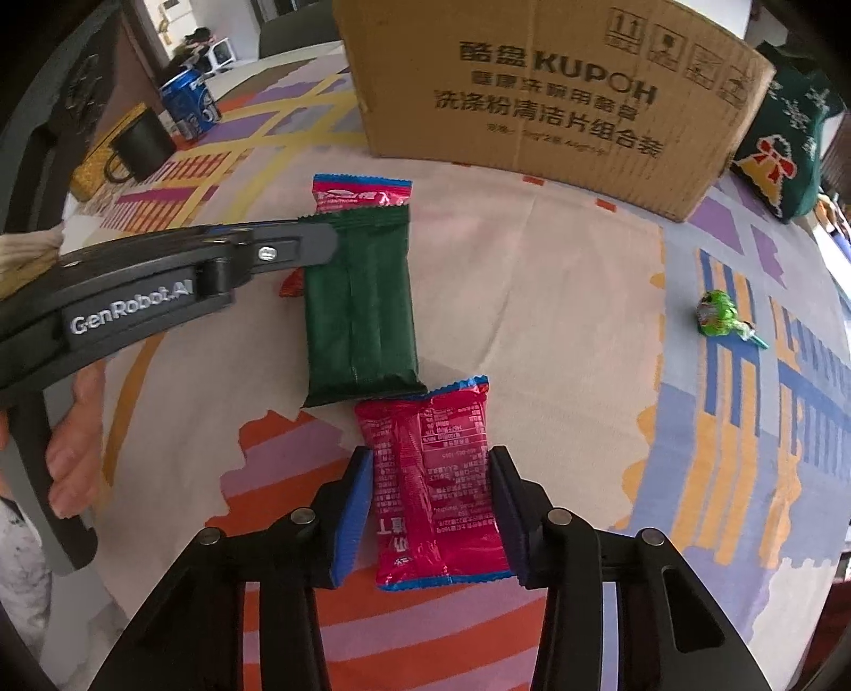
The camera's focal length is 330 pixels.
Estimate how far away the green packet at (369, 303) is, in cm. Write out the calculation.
Actual span: about 4.4 cm
Endpoints: (306, 310), (411, 300)
Span in the image = sqrt((411 - 306)^2 + (310 - 300)^2) = 105 px
Depth = focal length * actual span / span in the image = 330 * 4.4 / 105 = 13.8 cm
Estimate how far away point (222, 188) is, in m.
0.214
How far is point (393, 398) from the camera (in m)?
0.122
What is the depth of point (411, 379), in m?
0.133
